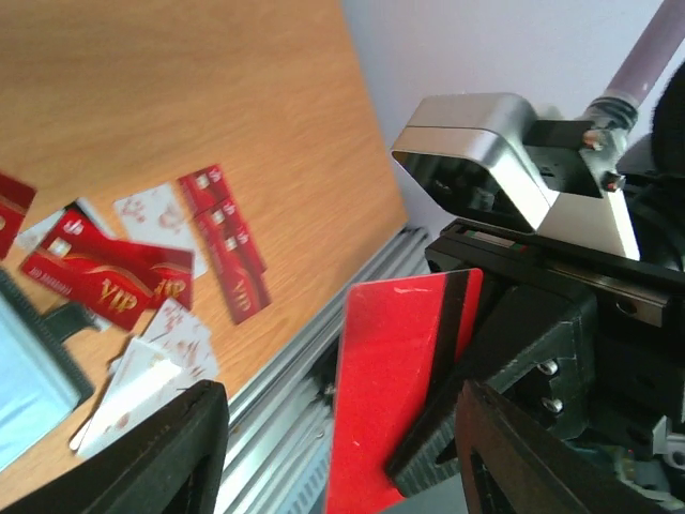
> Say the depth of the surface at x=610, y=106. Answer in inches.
The surface at x=610, y=106 has a depth from the camera of 4.4 inches.
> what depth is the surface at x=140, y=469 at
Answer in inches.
In this image, the depth of the surface at x=140, y=469 is roughly 2.4 inches.
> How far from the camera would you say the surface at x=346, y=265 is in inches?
The distance between the lens and the surface at x=346, y=265 is 22.3 inches.
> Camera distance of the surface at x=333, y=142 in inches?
The estimated depth of the surface at x=333, y=142 from the camera is 22.7 inches.
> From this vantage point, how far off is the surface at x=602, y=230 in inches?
The surface at x=602, y=230 appears at a camera distance of 5.5 inches.
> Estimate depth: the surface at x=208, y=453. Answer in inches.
The depth of the surface at x=208, y=453 is 3.5 inches.
